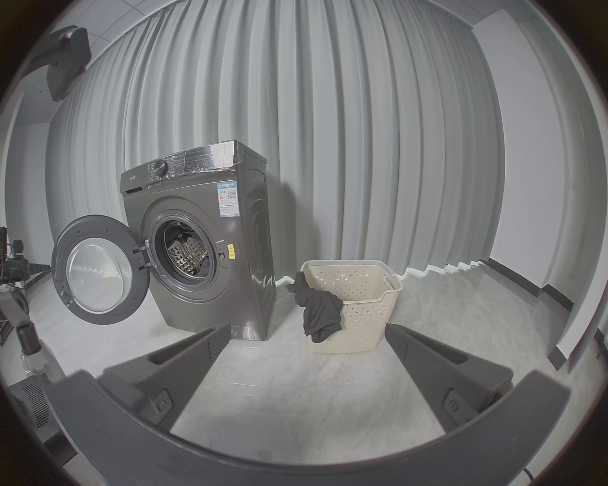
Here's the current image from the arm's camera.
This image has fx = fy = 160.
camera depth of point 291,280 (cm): 122.9
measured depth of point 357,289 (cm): 79.4
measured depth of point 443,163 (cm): 90.7
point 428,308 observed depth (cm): 85.2
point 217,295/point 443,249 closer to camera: point 217,295
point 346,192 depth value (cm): 104.5
